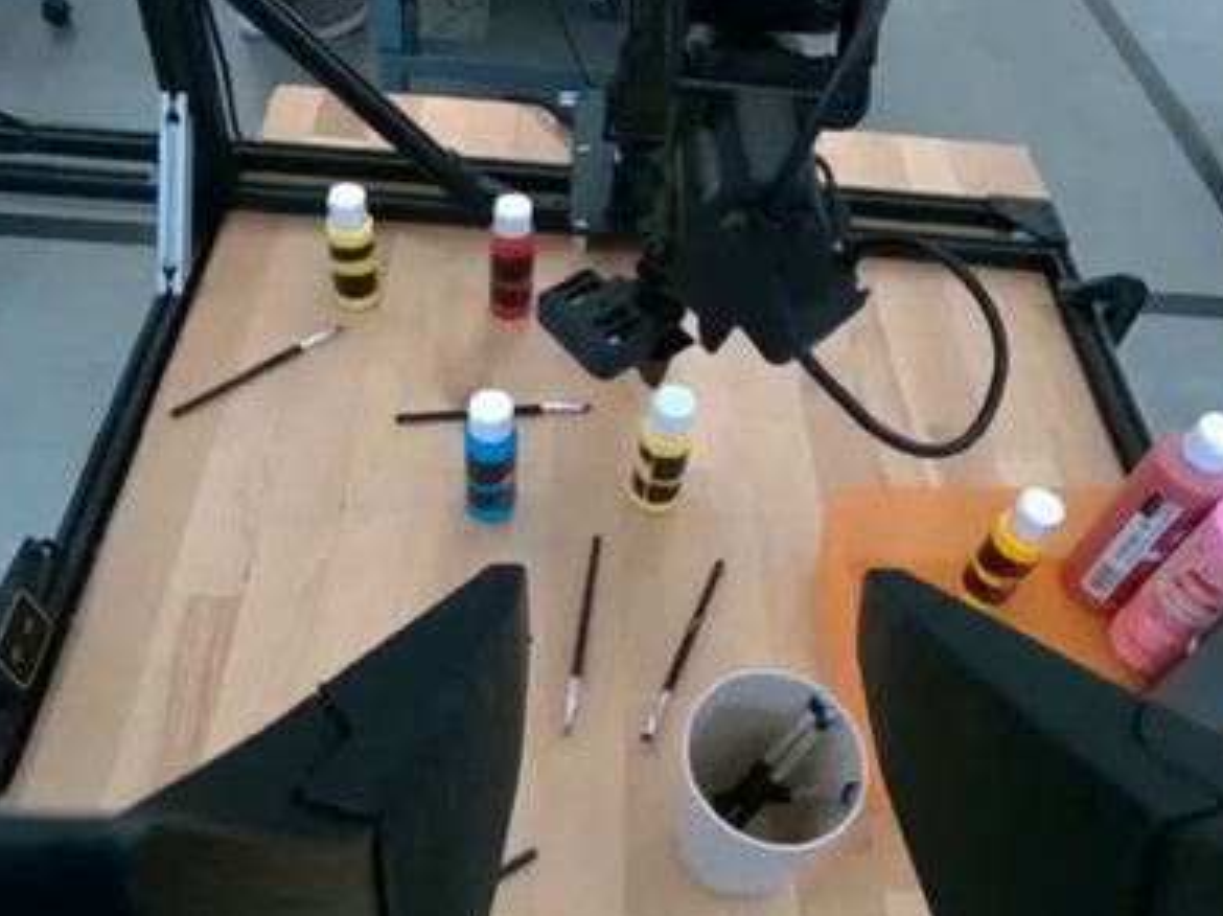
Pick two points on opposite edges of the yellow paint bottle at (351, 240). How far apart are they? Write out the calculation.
Physical span: about 10.1 cm
Edges: (344, 182), (361, 310)
Apparent span = sqrt((361 - 344)^2 + (310 - 182)^2) = 129 px
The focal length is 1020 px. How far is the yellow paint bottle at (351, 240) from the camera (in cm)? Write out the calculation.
Distance = focal length * physical span / apparent span = 1020 * 10.1 / 129 = 79.9 cm
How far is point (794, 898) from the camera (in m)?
0.546
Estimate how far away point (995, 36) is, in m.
2.979
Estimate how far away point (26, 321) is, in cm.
185.0
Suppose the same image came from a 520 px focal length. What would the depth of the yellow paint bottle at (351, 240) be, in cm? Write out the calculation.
Distance = focal length * physical span / apparent span = 520 * 10.1 / 129 = 40.7 cm
